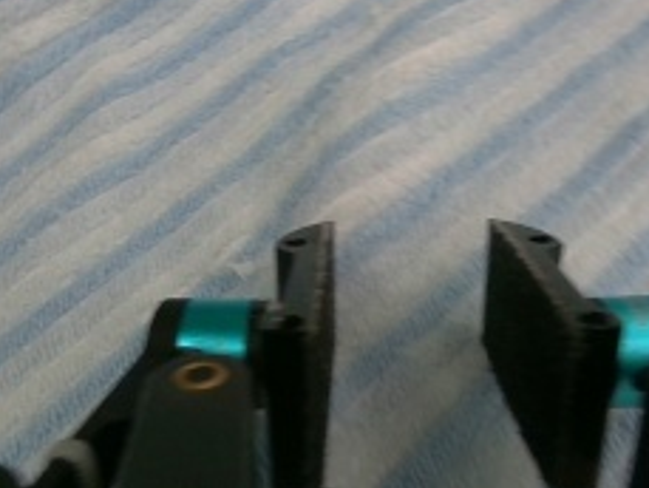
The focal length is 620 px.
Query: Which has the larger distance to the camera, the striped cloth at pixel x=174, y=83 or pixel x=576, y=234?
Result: That would be the striped cloth at pixel x=174, y=83.
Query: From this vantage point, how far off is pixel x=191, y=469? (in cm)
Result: 5.6 cm or so.
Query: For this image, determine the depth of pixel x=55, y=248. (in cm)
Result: It's about 13.0 cm away.
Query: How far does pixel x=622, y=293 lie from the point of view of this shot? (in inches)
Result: The camera is 4.5 in from pixel x=622, y=293.
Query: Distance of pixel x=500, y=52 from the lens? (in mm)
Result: 148 mm from the camera.
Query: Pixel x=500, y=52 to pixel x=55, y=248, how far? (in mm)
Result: That's roughly 111 mm.
